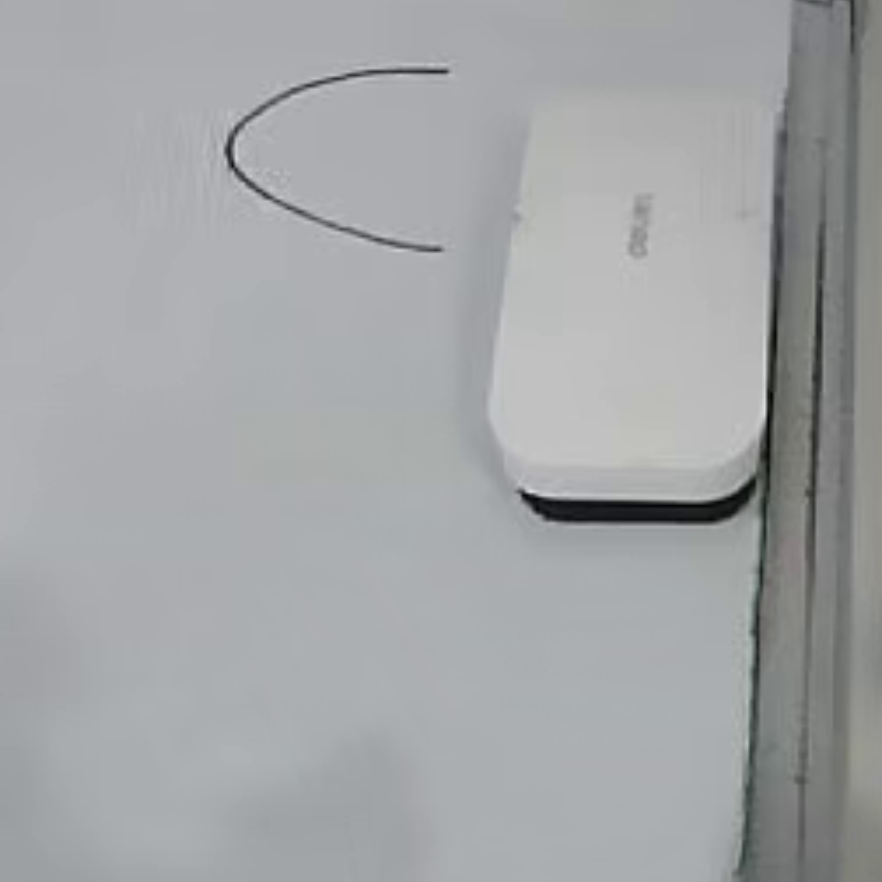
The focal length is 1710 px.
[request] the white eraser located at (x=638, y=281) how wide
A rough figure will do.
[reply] approximately 6 centimetres
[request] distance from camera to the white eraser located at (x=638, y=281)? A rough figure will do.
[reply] approximately 40 centimetres
